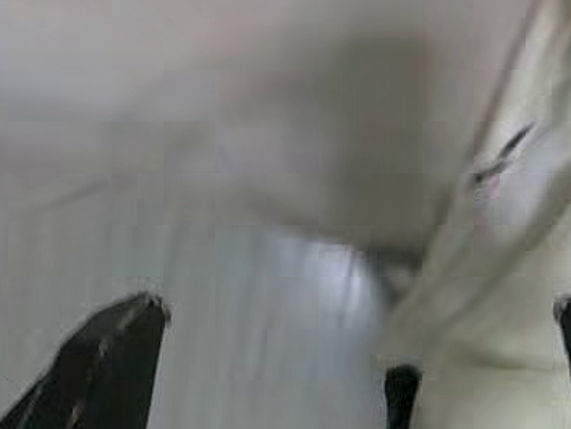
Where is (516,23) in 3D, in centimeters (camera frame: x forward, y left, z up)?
(22.8, -8.1, 6.7)

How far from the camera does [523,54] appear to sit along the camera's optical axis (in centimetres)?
22.3

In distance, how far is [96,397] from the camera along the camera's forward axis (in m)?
0.080

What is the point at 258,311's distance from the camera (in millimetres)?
691

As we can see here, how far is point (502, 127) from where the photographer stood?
0.238 metres

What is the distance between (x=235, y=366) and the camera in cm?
69.9

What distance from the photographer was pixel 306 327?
0.687m

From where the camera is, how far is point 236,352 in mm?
698

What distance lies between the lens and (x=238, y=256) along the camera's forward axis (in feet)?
2.243

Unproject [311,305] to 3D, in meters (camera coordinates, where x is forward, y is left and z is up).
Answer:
(0.686, -0.027, -0.096)

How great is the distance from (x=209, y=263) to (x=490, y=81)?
19.05 inches

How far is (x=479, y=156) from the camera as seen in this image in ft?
0.855

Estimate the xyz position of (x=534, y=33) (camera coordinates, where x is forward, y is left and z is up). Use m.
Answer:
(0.221, -0.085, 0.062)
